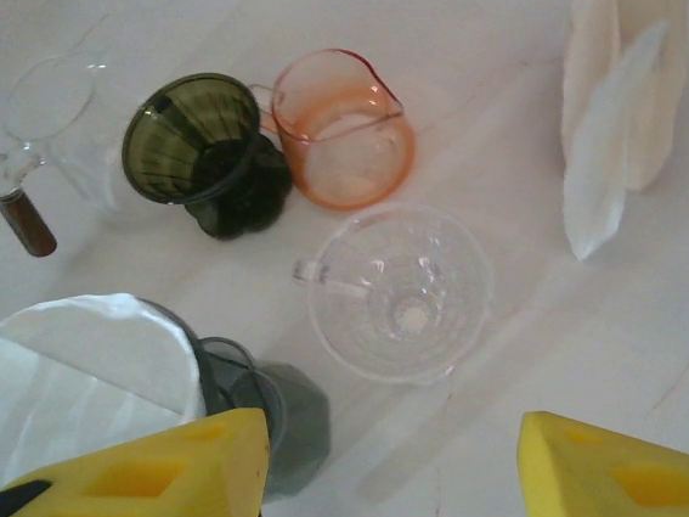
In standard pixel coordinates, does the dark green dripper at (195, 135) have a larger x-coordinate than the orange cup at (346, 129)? no
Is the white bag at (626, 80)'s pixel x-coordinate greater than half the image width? yes
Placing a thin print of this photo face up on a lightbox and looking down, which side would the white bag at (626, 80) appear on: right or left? right
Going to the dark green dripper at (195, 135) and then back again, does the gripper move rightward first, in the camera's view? no
